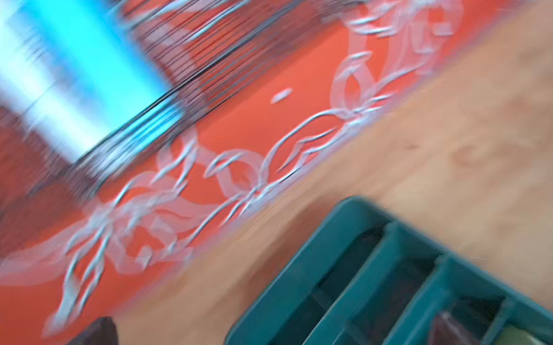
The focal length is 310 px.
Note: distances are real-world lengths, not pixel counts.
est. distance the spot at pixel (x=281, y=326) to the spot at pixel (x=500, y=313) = 232 millimetres.
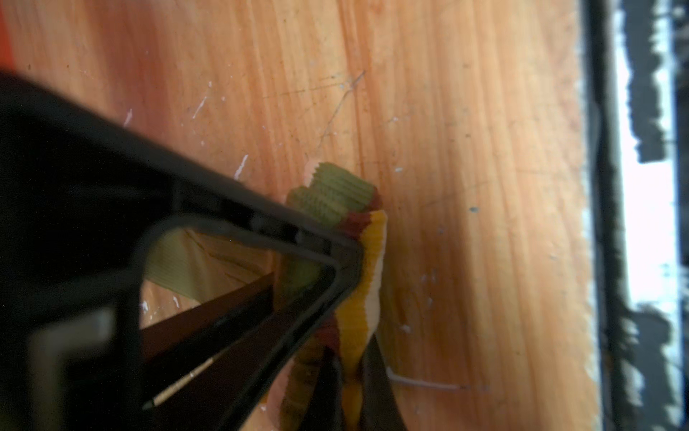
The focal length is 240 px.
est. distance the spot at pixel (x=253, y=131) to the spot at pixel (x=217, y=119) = 33 millimetres.
